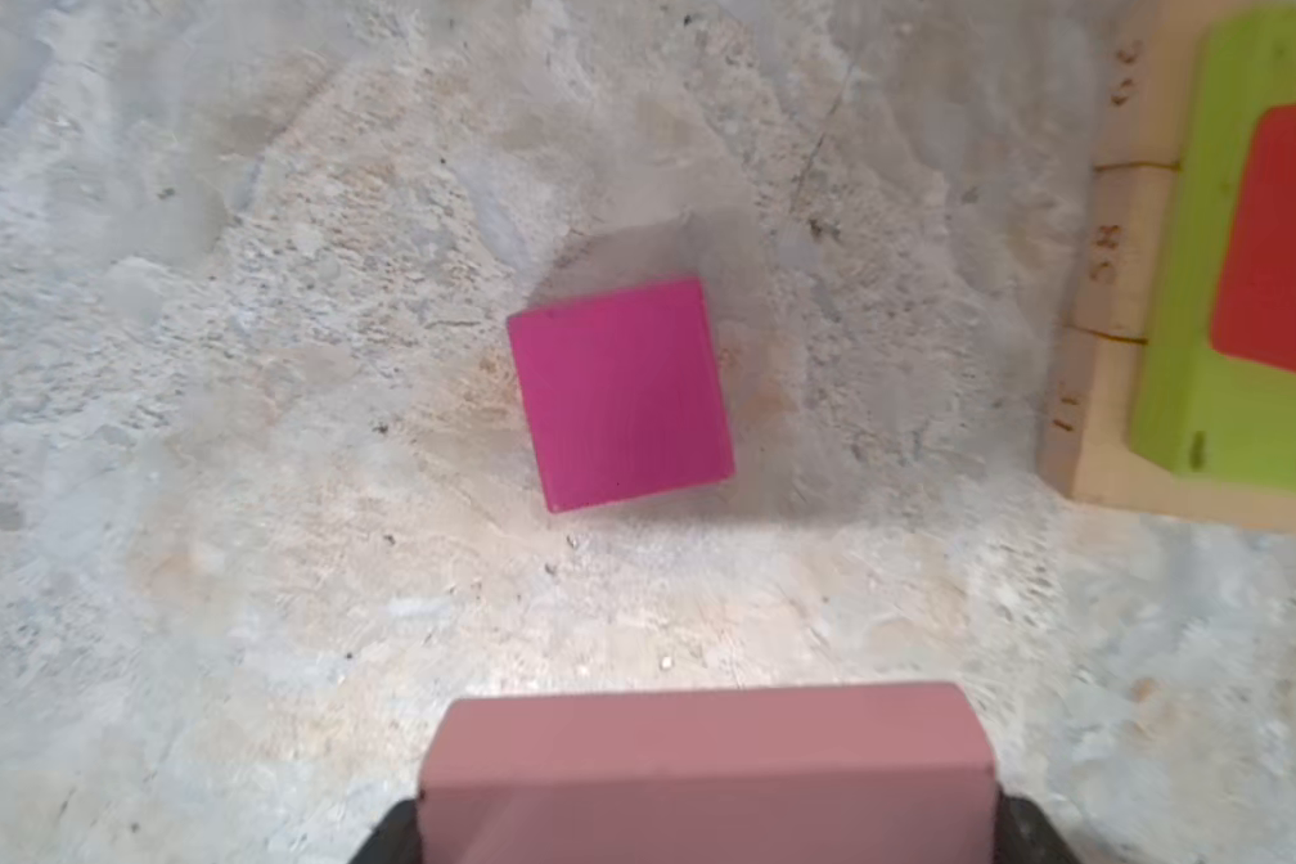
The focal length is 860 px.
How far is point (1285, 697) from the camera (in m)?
0.157
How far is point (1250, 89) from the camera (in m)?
0.114
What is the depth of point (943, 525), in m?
0.151
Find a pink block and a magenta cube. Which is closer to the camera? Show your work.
Pink block: pixel (709, 860), depth ≈ 8.9 cm
Magenta cube: pixel (621, 395), depth ≈ 13.2 cm
Comparison: 8.9 < 13.2
Answer: pink block
